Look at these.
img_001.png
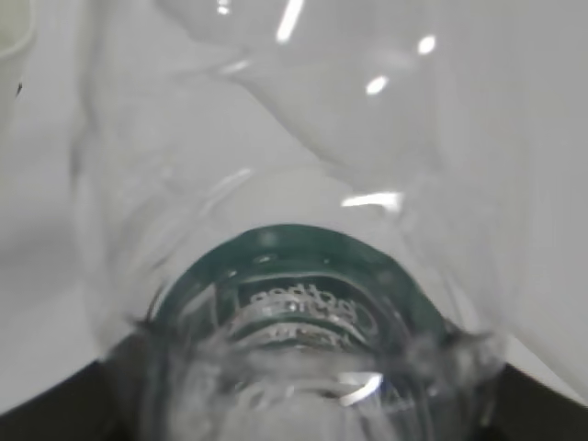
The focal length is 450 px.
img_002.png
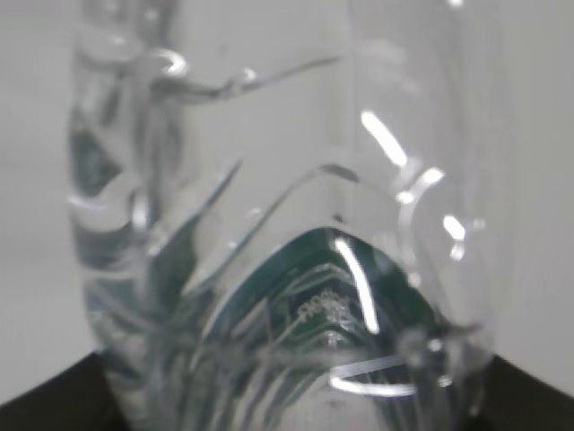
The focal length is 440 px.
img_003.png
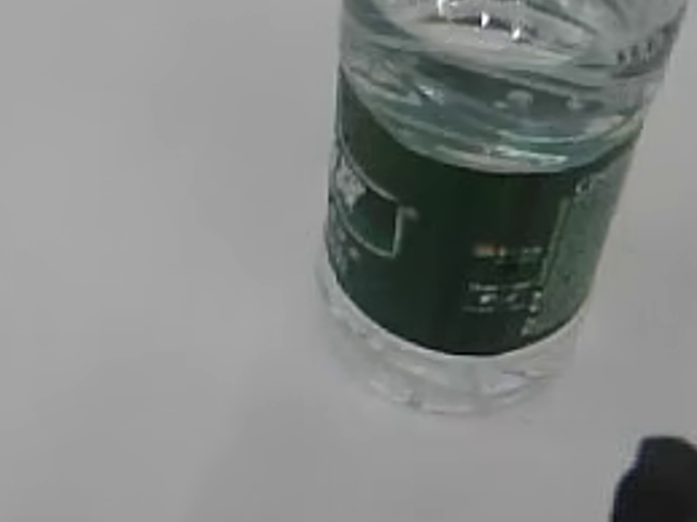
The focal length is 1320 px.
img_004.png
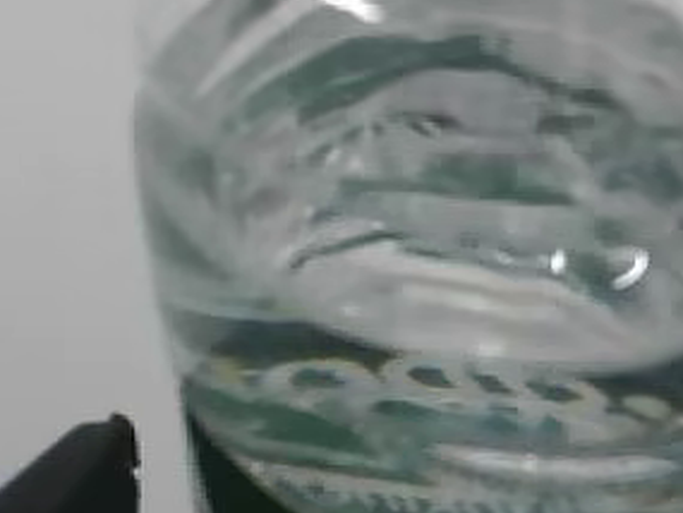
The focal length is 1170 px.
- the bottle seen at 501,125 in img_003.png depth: 22.4 cm.
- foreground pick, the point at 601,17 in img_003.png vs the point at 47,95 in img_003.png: The point at 601,17 in img_003.png.
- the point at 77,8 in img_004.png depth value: 29.8 cm.
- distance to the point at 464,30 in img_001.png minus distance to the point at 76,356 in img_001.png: 9.5 cm.
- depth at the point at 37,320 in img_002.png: 23.2 cm.
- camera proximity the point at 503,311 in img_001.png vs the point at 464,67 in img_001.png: The point at 464,67 in img_001.png.
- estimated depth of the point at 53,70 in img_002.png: 32.2 cm.
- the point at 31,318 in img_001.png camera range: 32.0 cm.
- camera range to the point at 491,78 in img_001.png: 41.5 cm.
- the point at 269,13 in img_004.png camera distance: 30.2 cm.
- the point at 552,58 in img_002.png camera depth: 30.8 cm.
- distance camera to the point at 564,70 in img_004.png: 28.3 cm.
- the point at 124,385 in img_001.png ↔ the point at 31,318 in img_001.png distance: 29.9 cm.
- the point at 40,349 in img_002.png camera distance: 22.5 cm.
